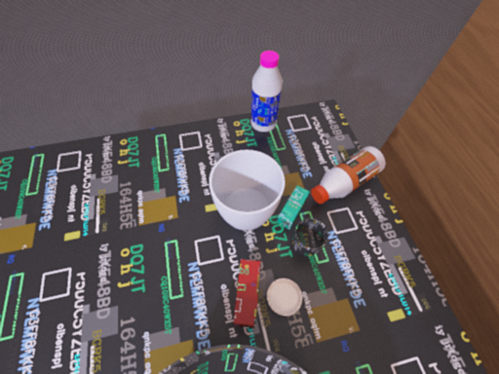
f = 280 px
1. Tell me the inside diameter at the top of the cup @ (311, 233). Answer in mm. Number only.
48
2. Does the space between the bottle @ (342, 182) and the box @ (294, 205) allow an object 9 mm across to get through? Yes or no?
no
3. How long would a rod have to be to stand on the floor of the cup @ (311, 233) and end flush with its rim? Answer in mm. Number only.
35
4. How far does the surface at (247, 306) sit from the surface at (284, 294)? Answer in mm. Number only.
71
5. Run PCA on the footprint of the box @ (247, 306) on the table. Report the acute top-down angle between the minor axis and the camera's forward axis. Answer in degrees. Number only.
84
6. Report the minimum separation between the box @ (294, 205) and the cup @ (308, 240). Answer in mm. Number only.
10
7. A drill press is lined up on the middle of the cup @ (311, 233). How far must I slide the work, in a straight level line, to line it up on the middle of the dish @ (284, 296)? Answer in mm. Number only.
97
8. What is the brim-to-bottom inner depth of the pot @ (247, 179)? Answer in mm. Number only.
92
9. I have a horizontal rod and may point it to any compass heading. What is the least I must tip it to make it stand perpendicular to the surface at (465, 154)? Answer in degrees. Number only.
0
